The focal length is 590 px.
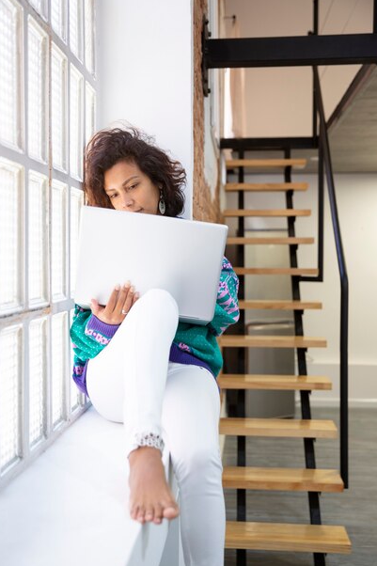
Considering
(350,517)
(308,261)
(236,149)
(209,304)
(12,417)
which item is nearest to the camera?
(12,417)

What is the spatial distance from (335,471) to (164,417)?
1.73 m

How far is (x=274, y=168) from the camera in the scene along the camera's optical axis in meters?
5.22

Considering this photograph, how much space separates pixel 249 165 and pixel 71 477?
3.57 metres

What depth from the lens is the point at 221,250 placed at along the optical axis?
56.6 inches

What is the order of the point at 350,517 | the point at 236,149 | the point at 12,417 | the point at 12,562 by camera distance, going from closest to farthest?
1. the point at 12,562
2. the point at 12,417
3. the point at 350,517
4. the point at 236,149

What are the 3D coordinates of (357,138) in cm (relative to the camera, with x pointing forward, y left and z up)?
(442, -126, 107)

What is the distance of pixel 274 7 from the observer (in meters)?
6.09

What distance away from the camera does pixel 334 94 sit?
597cm

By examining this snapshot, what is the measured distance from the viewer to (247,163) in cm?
446

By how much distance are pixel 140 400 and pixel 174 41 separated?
1.26m

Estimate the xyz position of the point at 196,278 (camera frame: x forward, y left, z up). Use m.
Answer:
(1.44, -0.02, 0.01)

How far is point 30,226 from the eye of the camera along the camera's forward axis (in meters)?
1.32

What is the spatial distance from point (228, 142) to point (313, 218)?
1.53 metres

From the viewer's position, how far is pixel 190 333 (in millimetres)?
1585

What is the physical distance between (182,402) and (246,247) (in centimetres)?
438

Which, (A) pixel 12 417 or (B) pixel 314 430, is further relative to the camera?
(B) pixel 314 430

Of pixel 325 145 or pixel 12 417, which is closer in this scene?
pixel 12 417

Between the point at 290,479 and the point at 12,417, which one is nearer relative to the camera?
the point at 12,417

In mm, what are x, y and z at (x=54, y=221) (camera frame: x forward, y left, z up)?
(1531, 343, 158)

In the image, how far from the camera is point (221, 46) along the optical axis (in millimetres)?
2471

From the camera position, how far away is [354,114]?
375cm

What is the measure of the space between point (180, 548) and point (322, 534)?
0.94 m
